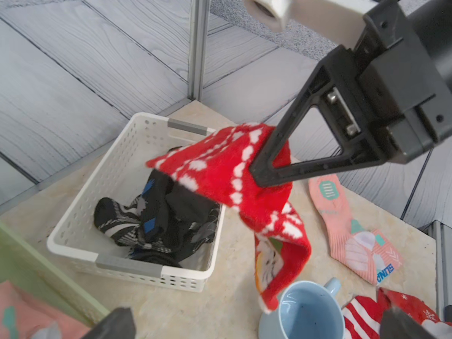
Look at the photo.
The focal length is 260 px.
The blue mug lies ahead of the gripper tips, along the gripper axis, by 0.173m.
In this camera frame, the fingers aim at the blue mug once they move down.
I need to move sideways to line up with the blue mug, and the move is 0.078m to the right.
